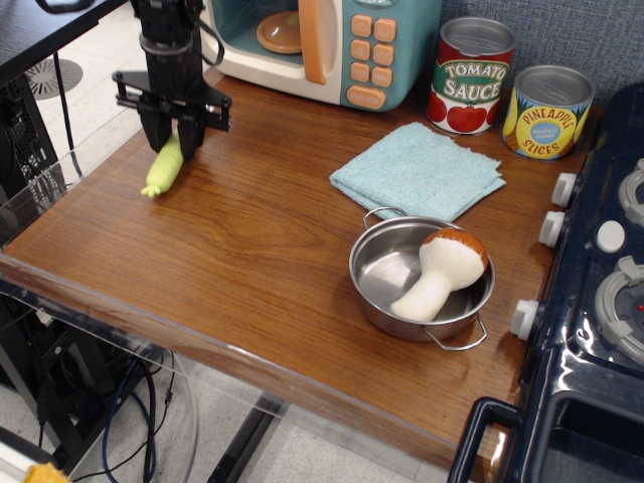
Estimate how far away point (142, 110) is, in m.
0.512
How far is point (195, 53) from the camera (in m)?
0.501
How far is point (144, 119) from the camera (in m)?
0.519
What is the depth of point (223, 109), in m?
0.505
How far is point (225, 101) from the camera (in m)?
0.502
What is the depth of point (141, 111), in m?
0.513
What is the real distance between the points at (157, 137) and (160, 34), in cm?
10.4
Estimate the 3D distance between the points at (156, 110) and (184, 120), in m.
0.030
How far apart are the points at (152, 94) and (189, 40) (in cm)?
5.7
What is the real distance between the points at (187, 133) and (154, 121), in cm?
3.0
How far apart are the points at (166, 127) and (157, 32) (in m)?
0.109
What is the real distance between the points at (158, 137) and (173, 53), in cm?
9.7
